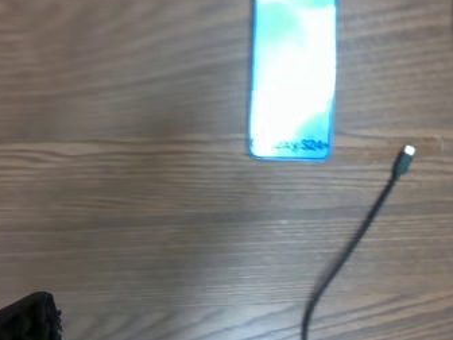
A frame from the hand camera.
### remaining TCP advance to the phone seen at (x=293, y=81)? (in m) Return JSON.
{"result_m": 0.32}

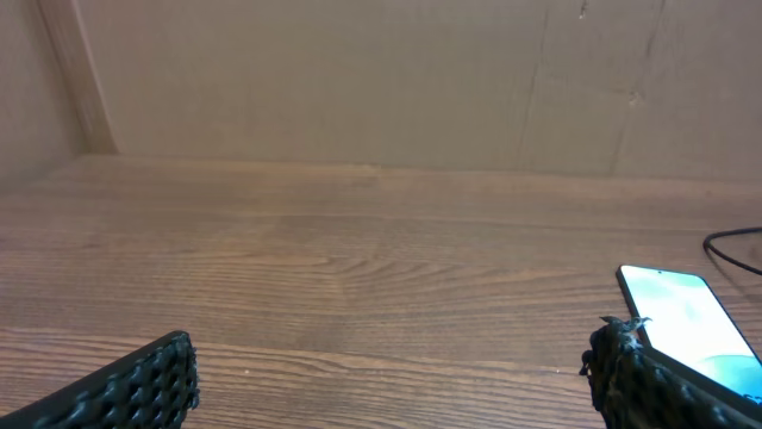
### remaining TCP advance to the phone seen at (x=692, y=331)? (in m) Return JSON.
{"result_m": 0.17}

